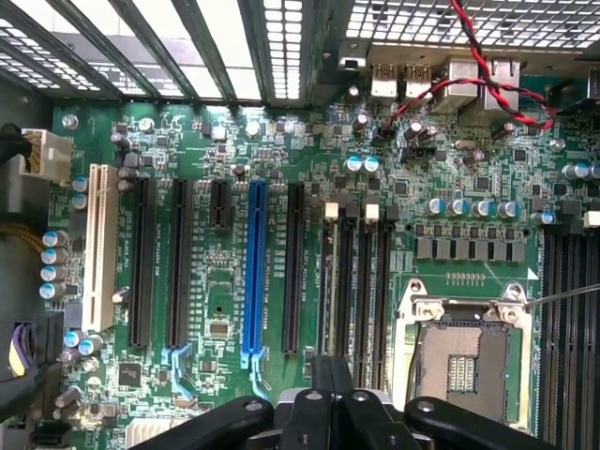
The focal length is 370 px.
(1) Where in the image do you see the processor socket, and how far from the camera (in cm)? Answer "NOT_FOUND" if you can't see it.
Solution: (465, 347), 20.3 centimetres
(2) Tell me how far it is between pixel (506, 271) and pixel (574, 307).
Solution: 4.3 centimetres
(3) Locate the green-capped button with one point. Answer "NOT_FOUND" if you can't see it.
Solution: NOT_FOUND
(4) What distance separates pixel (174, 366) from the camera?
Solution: 18.8 centimetres
